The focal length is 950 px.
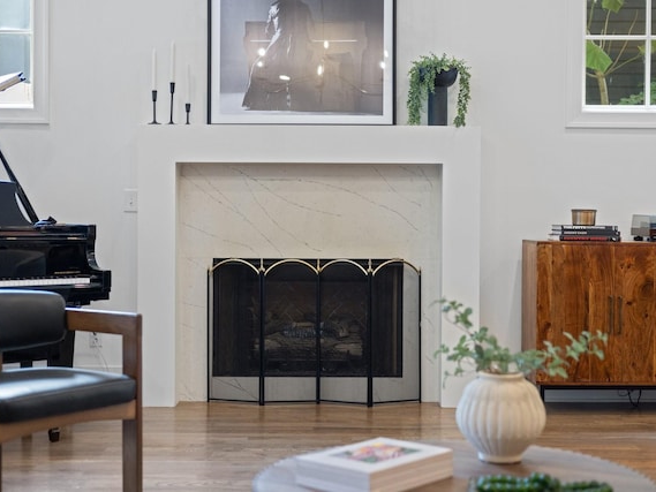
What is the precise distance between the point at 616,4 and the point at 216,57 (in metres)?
2.27

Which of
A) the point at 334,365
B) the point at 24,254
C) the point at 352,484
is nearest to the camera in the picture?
the point at 352,484

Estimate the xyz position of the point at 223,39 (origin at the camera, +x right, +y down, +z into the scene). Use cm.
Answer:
(-57, -113, 520)

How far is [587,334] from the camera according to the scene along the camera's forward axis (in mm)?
2278

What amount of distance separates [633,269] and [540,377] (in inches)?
28.6

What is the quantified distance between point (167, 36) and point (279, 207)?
1127 mm

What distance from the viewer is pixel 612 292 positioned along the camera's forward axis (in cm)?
480

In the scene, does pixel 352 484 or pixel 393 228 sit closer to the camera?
pixel 352 484

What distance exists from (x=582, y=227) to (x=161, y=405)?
7.83 ft

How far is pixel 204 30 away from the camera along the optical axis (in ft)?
17.1

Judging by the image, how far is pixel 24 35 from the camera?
17.7 feet

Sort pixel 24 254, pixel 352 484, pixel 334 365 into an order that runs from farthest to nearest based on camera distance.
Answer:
pixel 334 365 > pixel 24 254 > pixel 352 484

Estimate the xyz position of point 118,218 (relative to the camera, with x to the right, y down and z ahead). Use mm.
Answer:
(-1159, -153, 5260)

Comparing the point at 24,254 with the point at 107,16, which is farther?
the point at 107,16

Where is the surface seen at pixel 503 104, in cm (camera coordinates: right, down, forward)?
(97, -78, 523)

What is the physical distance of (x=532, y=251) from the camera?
4934mm

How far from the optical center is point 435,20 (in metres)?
5.21

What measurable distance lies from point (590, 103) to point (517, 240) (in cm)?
90

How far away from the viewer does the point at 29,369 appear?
10.3ft

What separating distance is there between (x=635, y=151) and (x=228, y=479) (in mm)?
3000

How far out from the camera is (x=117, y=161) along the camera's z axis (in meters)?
5.26

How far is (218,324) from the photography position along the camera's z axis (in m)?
5.18
